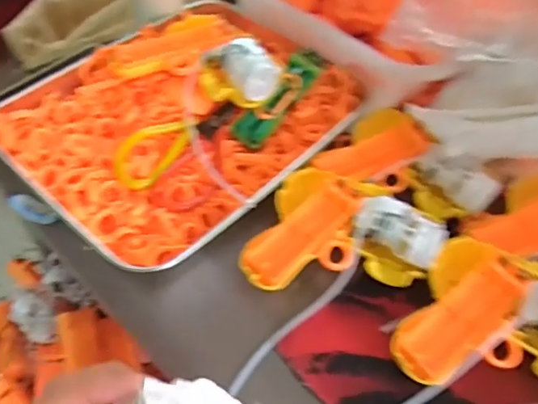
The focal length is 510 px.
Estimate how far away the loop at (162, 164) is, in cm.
44.8
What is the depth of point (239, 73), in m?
0.451
